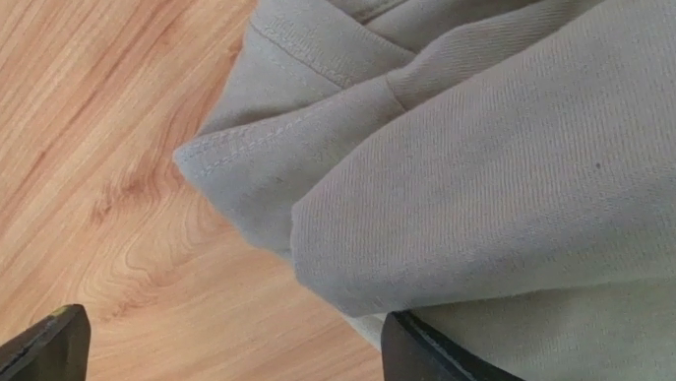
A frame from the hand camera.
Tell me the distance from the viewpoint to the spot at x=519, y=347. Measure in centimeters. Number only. 15.0
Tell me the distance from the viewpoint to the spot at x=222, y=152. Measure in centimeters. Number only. 17.5
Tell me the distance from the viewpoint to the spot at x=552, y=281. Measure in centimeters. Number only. 13.4
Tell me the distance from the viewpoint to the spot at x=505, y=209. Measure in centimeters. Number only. 13.0
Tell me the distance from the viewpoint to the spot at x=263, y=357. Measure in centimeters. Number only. 22.6
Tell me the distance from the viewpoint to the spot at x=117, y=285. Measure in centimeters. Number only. 25.6
